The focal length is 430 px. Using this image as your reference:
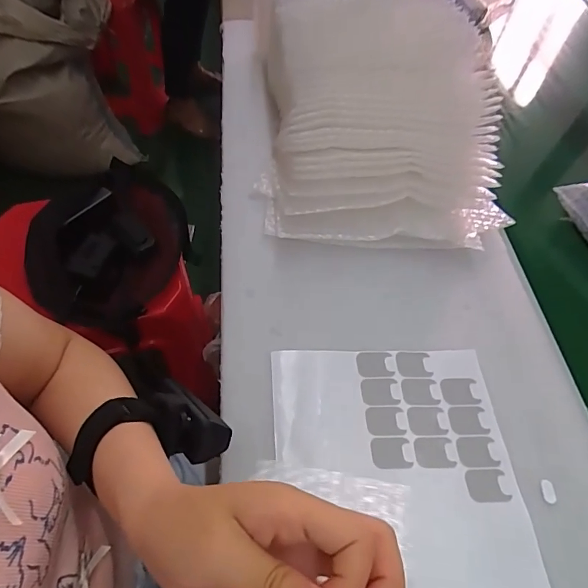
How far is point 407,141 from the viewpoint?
0.452m

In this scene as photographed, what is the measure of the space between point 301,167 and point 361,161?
2.38 inches

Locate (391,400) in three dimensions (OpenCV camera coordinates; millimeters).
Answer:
(85, 95, 388)

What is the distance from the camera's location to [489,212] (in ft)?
1.683

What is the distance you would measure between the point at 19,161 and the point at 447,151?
4.293ft

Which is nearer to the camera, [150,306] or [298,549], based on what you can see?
[298,549]

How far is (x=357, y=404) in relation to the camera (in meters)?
0.382

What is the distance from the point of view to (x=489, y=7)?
0.790 m

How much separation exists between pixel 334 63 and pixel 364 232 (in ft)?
0.619

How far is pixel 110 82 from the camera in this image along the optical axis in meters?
1.523

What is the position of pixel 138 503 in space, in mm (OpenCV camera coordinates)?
(-76, 103, 202)

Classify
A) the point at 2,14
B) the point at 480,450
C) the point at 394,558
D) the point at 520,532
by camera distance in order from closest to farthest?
the point at 394,558
the point at 520,532
the point at 480,450
the point at 2,14

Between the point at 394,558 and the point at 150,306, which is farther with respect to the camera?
the point at 150,306

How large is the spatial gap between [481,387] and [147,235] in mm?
526

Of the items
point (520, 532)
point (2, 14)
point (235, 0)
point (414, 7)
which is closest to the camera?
point (520, 532)

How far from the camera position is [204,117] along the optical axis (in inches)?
67.34

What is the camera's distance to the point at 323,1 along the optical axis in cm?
53.3

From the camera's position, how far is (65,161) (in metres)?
1.323

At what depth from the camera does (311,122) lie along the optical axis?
442mm

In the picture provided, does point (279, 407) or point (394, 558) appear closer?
point (394, 558)

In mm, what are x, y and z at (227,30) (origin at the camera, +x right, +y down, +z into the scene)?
(-112, -437, 717)

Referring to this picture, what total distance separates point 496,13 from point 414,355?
0.742 metres

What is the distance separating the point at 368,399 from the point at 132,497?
0.231 m
